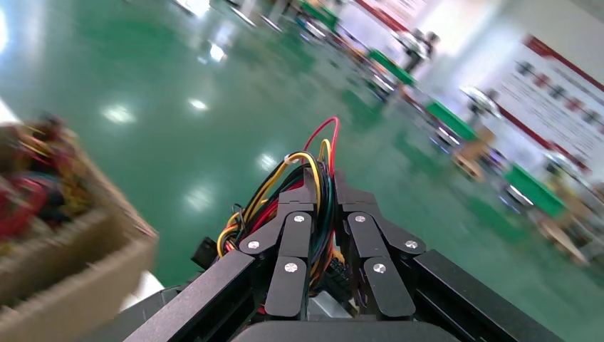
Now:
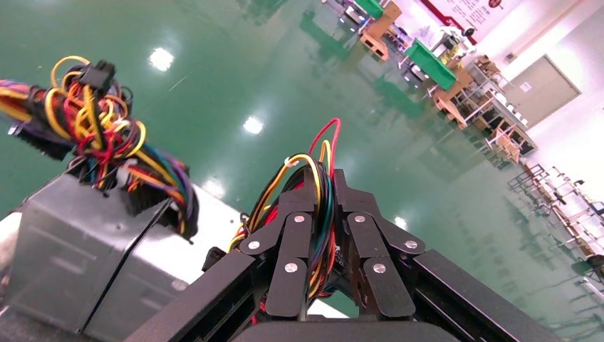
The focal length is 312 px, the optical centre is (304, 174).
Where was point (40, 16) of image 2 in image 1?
[212, 137]
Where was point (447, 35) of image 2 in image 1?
[550, 161]
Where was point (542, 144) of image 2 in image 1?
out of view
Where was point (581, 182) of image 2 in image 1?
out of view
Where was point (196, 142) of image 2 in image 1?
hidden
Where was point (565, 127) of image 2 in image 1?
out of view
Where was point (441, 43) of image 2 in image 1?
[543, 168]
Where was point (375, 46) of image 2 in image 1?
[468, 166]
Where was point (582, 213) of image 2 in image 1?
out of view
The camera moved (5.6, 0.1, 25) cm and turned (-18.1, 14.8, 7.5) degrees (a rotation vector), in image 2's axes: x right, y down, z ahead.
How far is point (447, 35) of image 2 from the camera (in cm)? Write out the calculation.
Match in image 1: (550, 161)
Lens distortion: small
Corrected for the turn = (550, 161) rotated by (18.1, -14.8, -7.5) degrees = (442, 42)
Parallax in y = 42 - 35 = 7 px, too small to triangulate
Depth by eye ≈ 486.2 cm
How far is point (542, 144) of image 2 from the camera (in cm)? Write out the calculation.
Match in image 1: out of view, so can't triangulate
Depth by eye ≈ 556.2 cm
